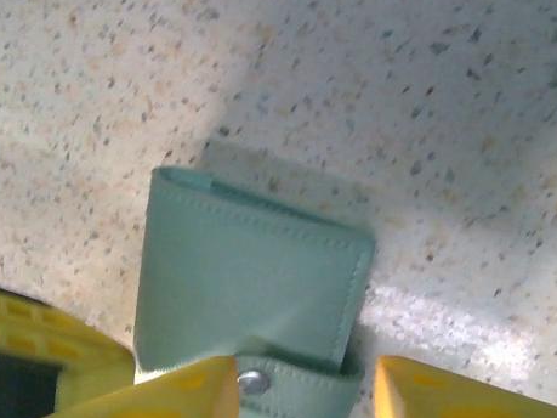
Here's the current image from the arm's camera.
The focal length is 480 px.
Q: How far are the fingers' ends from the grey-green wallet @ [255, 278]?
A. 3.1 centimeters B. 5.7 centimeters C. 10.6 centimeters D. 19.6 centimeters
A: B.
